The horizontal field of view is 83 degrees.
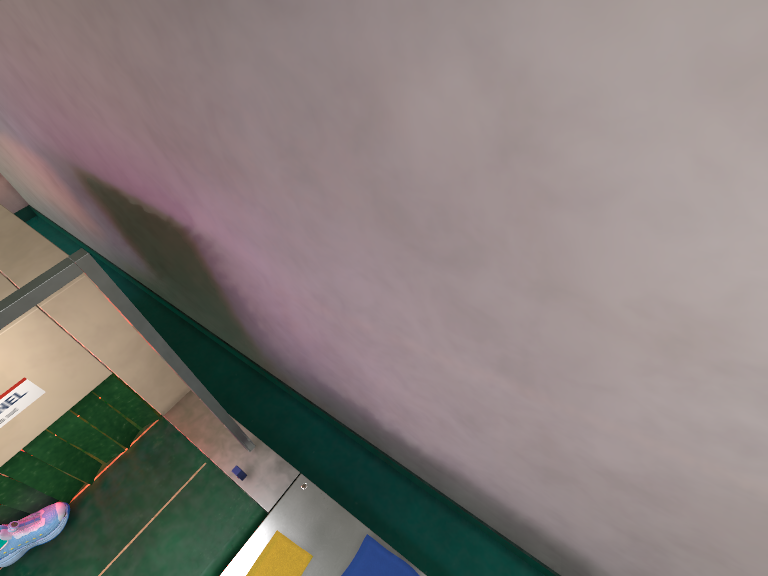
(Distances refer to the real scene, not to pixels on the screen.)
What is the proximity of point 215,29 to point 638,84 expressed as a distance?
0.741 meters

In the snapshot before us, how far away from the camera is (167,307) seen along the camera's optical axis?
3227mm

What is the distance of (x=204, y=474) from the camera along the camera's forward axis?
1.566 meters

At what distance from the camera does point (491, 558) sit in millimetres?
1968

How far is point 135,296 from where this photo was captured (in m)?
3.355

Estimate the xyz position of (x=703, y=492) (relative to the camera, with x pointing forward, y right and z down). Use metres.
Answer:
(0.861, 0.636, 0.407)

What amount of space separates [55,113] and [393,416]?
6.048 ft

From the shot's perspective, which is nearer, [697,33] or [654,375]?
[697,33]

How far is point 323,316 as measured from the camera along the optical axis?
1.469 meters

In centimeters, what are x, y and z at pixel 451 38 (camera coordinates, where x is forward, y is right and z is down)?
(55.4, 8.6, -31.9)

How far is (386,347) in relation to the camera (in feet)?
4.345

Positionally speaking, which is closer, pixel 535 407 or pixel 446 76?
pixel 446 76

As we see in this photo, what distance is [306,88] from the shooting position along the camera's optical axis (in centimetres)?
77.7

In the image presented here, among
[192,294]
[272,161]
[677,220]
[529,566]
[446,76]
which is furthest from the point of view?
[192,294]

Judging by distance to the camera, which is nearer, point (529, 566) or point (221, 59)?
point (221, 59)

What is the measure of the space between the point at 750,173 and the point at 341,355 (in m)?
1.342

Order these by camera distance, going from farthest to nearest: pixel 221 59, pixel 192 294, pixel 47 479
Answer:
pixel 192 294 → pixel 47 479 → pixel 221 59

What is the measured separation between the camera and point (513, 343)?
913 millimetres

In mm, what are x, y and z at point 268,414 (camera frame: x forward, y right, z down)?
(2566, -685, 750)

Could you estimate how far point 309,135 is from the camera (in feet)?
2.825

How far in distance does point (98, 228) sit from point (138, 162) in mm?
1642

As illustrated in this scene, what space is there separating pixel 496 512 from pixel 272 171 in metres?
1.570

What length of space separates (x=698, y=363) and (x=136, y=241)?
2.604 meters
